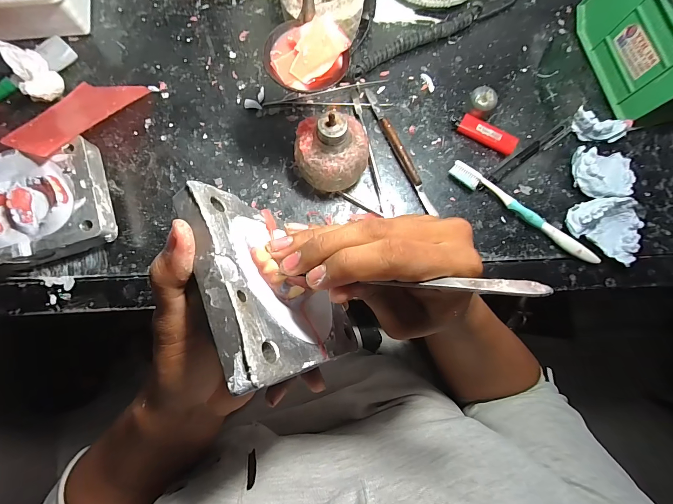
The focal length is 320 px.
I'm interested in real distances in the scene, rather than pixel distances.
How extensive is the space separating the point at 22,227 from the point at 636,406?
145.9cm

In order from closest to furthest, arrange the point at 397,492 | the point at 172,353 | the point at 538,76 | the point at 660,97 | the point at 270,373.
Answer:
the point at 270,373, the point at 172,353, the point at 397,492, the point at 660,97, the point at 538,76

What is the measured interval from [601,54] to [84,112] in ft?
1.96

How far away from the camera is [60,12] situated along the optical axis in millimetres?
340

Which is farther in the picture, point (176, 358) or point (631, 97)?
point (631, 97)

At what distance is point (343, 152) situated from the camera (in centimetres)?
30.6

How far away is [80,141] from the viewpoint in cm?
31.2

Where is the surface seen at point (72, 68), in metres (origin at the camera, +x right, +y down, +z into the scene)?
(-0.306, -0.213, 0.366)

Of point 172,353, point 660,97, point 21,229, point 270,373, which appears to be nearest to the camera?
point 270,373

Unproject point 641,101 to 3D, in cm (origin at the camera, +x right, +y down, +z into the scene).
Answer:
(33.8, -16.7, 35.0)

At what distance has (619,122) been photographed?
361mm

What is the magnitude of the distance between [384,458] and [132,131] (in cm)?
41.8

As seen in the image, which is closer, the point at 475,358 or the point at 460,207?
the point at 475,358

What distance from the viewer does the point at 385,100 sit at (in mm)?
377

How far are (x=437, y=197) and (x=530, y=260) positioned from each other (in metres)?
0.12

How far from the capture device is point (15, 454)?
75.8 centimetres

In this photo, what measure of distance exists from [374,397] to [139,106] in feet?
1.34

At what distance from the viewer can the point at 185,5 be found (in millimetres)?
389

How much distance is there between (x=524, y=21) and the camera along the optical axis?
402 mm

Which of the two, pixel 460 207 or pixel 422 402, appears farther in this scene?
pixel 460 207

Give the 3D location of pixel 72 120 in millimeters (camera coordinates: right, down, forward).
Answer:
(-276, -138, 331)

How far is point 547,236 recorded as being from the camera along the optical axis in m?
0.35

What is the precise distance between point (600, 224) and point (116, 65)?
1.890 feet
